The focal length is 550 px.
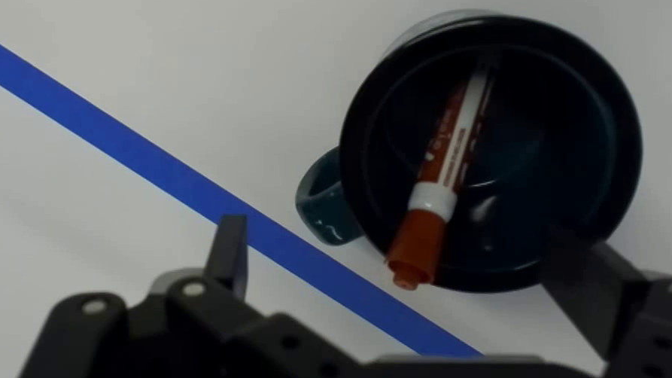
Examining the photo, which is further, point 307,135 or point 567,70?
point 307,135

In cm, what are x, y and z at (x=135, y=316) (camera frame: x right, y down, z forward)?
(-4.2, 2.6, 11.2)

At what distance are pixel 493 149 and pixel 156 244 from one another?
0.680ft

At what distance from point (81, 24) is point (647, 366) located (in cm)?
29.9

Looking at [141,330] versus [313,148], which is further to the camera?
[313,148]

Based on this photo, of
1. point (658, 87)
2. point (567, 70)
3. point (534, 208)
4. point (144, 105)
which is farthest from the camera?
point (144, 105)

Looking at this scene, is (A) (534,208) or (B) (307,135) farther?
(B) (307,135)

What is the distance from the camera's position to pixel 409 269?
20.2 cm

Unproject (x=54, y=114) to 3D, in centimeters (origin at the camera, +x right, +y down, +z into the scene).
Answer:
(-16.8, -4.4, 31.5)

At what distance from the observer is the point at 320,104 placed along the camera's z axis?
29.3 cm

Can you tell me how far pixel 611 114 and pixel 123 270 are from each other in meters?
0.29

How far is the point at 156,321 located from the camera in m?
0.11

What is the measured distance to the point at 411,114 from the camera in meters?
0.27

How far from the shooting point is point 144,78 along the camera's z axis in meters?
0.30

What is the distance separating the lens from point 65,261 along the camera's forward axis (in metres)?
0.36

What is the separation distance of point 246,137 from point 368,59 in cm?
8.0

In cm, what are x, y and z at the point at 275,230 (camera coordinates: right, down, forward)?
(-3.7, 2.4, 32.6)

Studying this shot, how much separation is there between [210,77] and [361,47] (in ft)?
0.27

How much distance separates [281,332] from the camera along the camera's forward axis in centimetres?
9.4

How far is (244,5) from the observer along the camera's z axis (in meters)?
0.28

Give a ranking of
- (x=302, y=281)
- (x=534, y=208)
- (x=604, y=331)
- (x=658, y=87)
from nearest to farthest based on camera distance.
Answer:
(x=604, y=331) < (x=534, y=208) < (x=658, y=87) < (x=302, y=281)

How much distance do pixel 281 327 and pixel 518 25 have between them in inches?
5.27

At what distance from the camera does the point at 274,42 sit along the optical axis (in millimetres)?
283
